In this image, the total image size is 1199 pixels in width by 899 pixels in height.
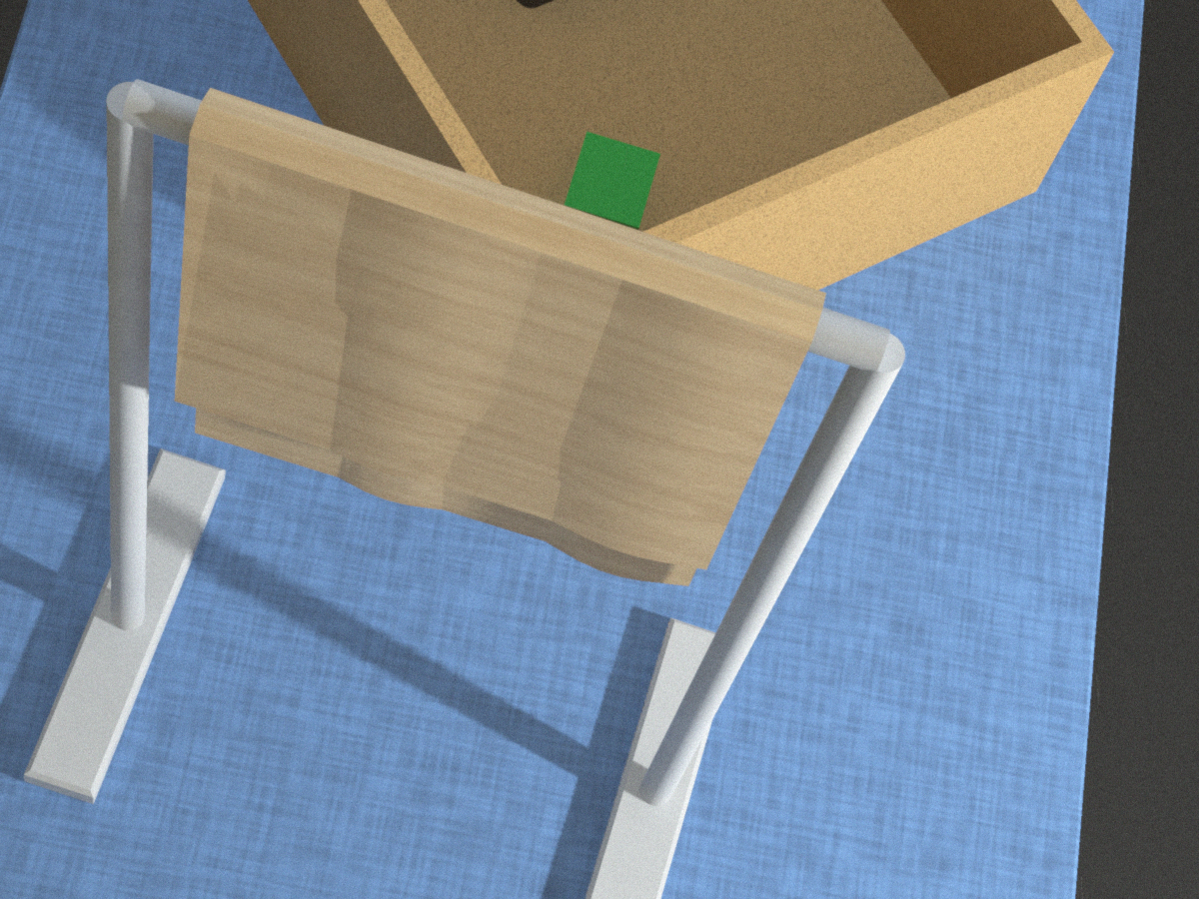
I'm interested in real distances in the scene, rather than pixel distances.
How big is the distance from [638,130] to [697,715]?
364mm

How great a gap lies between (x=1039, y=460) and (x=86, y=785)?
1.519 feet

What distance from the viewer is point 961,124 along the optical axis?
1.213 metres

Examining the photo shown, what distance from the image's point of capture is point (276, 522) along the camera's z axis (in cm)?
120.0

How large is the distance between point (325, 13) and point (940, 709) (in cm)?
41.6

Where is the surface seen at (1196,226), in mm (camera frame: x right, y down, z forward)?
(502, -188, 2297)

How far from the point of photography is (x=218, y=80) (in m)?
1.298

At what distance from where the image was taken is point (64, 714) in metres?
1.133

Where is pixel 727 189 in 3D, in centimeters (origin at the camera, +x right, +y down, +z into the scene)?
(6.2, -12.5, 131.2)

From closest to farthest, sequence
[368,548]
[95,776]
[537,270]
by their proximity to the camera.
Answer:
[537,270]
[95,776]
[368,548]

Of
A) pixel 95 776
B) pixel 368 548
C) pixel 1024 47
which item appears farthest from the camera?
pixel 1024 47

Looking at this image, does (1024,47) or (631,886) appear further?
(1024,47)

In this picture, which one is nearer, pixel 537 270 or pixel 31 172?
pixel 537 270

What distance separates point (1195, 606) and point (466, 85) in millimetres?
1021

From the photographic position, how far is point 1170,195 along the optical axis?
7.570 feet

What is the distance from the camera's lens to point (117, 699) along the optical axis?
114.0 centimetres

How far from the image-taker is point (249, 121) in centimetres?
80.2

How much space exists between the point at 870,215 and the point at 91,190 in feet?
1.179

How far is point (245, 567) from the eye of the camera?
1.188 metres

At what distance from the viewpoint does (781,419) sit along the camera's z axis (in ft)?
4.144

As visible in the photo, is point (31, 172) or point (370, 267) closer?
point (370, 267)

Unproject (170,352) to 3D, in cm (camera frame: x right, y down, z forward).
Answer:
(-19.3, -4.4, 123.0)

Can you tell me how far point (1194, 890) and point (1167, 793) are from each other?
0.250 ft
